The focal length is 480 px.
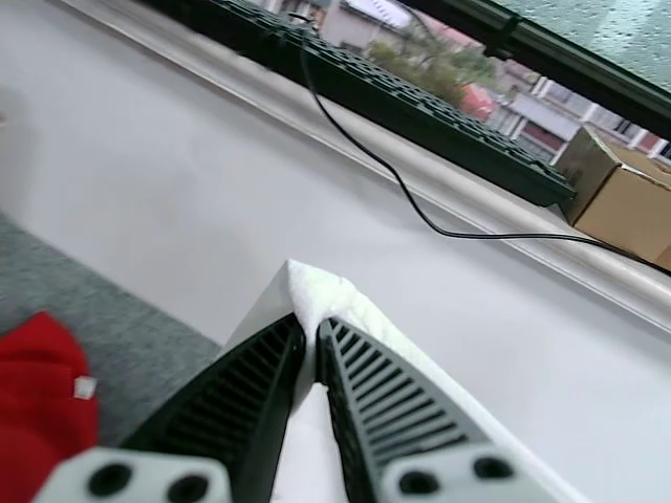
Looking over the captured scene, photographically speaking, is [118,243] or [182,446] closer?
[182,446]

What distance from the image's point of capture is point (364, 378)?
0.329 ft

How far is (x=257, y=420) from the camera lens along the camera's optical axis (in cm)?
9.2

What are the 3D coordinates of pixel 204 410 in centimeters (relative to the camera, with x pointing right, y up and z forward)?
(-2.3, -3.1, 9.2)

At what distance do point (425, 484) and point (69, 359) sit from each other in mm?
385

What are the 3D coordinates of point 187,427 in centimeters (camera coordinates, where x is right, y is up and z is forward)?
(-2.6, -3.3, 8.8)

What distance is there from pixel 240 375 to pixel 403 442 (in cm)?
3.8

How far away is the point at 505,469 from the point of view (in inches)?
2.98

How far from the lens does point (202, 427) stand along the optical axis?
0.088 m

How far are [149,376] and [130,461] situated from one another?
35.9 centimetres

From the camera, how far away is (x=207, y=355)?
447 millimetres

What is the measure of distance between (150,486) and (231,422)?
0.072ft

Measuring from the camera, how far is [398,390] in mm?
97

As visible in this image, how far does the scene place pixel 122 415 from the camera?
1.213ft

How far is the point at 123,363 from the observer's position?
40.3 cm

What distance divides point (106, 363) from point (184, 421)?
351mm

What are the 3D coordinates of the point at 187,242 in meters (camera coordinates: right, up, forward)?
(-0.132, 0.004, 0.448)

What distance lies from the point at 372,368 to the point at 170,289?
408 mm

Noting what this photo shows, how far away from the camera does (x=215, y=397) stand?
3.75 inches

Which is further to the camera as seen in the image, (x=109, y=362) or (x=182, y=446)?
(x=109, y=362)
